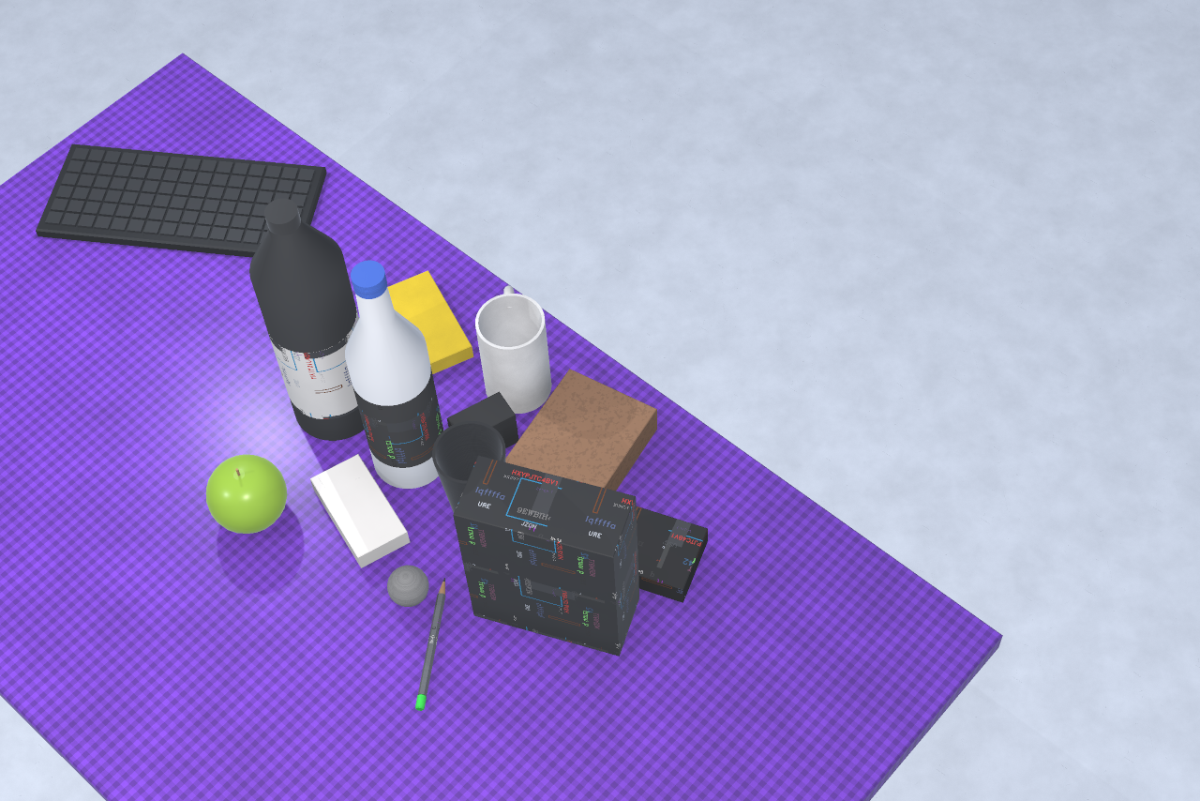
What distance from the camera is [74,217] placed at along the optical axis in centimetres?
195.7

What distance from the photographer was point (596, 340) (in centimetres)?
260.2

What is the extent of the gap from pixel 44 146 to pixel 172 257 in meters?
1.043

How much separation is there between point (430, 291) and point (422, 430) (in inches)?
9.27

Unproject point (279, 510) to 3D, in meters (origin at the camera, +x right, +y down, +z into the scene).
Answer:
(-0.313, 0.108, 1.716)

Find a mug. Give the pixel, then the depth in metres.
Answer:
(516, 364), 1.737 metres

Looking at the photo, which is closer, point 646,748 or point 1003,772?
point 646,748

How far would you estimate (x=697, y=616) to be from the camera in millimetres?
1673

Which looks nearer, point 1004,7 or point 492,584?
point 492,584

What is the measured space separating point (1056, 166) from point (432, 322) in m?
1.301

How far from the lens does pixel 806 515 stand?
173.1 cm

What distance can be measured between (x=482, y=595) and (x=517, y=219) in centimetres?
119.2

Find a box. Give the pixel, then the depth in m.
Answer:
(586, 433), 1.747 m

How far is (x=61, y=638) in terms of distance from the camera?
66.33 inches

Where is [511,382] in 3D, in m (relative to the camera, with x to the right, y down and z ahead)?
(-0.089, -0.018, 1.762)

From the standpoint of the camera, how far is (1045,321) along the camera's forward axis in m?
2.592

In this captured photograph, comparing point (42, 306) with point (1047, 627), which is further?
point (1047, 627)

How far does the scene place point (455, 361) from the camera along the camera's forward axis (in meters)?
1.842

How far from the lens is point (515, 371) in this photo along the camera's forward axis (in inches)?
68.79
